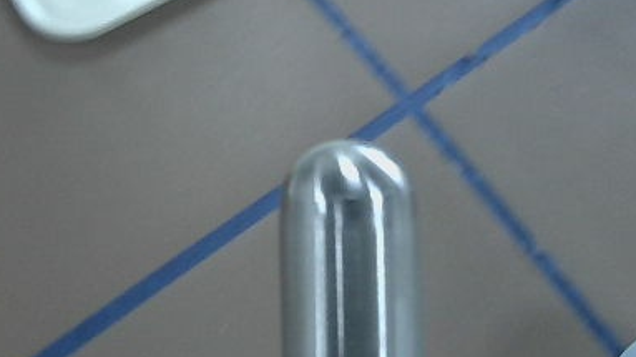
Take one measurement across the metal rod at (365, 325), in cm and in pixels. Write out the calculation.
Real size: about 2.0 cm
Edge pixels: (284, 327), (418, 324)
Apparent size = sqrt((418 - 284)^2 + (327 - 324)^2) = 134 px
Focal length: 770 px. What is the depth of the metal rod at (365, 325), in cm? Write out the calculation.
Distance = focal length * real size / apparent size = 770 * 2.0 / 134 = 11.5 cm
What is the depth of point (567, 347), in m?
0.398
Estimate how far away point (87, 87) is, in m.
0.445
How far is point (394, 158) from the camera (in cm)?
44.3
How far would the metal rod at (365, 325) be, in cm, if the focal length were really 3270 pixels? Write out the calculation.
Distance = focal length * real size / apparent size = 3270 * 2.0 / 134 = 48.8 cm
